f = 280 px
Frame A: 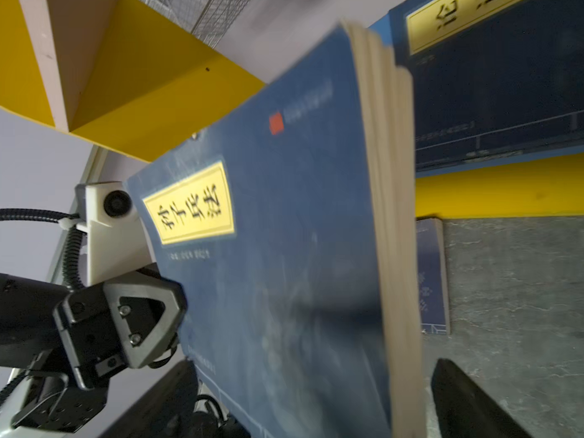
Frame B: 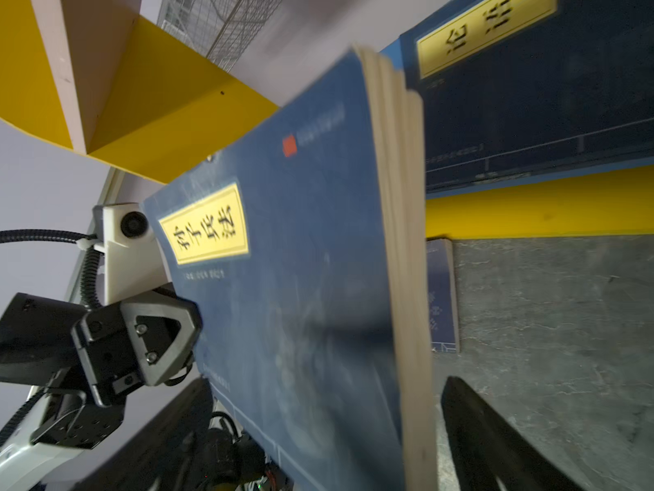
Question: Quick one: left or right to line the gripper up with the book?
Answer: Right

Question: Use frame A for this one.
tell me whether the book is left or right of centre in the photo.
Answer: Right

